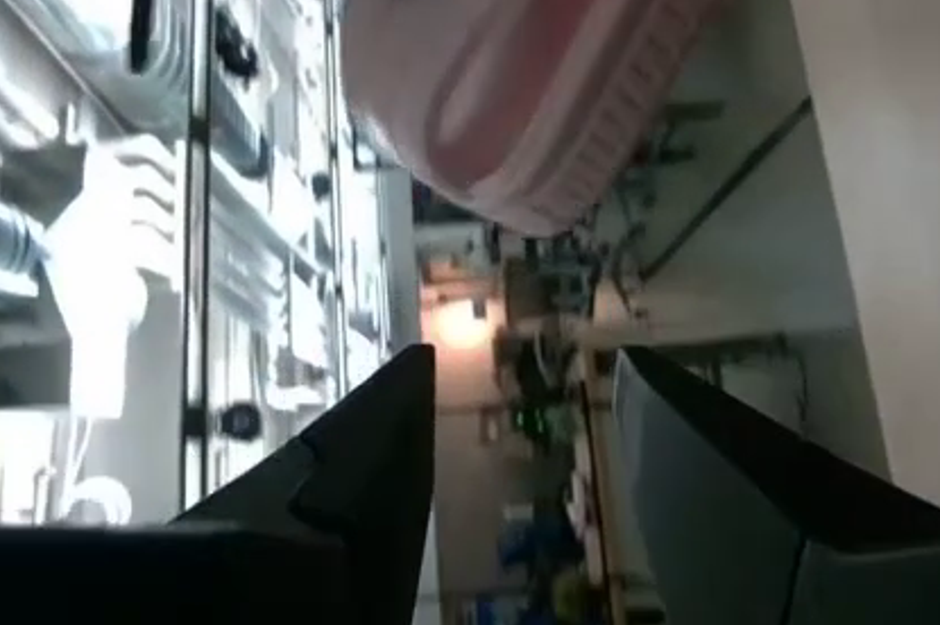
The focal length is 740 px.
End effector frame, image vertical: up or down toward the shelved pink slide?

Up.

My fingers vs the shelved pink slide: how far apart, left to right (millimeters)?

Left 1 mm.

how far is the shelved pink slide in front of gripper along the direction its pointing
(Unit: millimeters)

67 mm.

